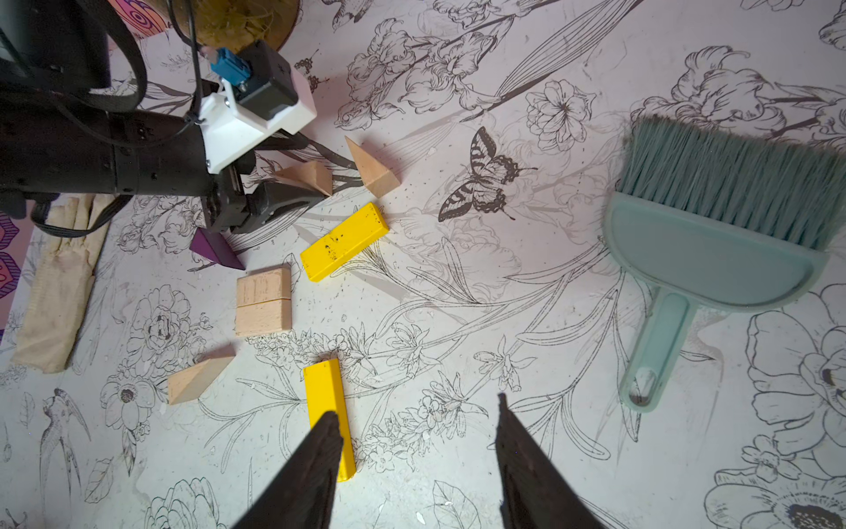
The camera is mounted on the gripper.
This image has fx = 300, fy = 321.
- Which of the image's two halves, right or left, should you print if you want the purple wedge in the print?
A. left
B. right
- A.
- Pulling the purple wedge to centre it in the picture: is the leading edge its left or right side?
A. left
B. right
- B.
